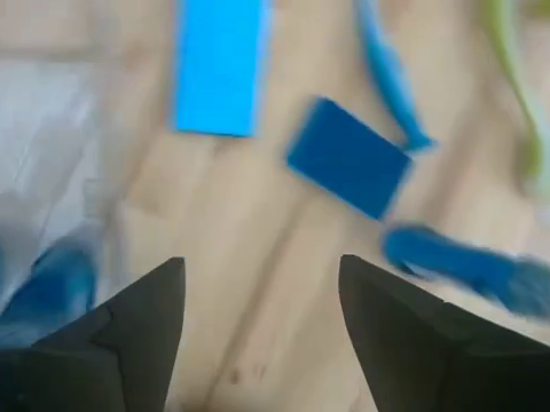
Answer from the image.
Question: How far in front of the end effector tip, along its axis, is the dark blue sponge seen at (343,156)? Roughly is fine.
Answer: approximately 8 inches

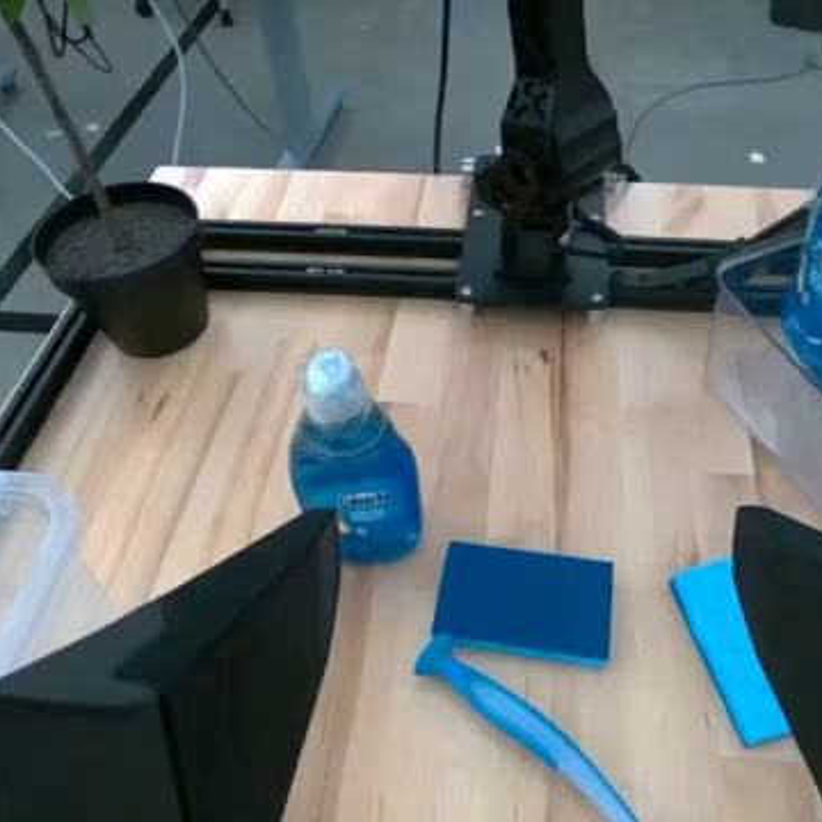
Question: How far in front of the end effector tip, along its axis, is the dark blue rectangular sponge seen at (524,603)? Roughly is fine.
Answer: approximately 11 inches

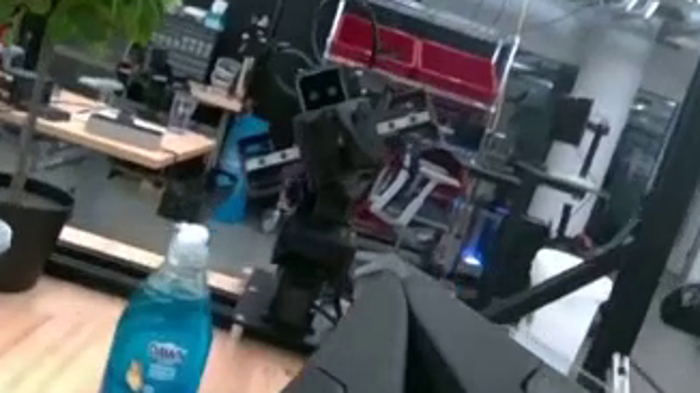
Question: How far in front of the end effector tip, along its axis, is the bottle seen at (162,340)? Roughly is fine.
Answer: approximately 14 inches

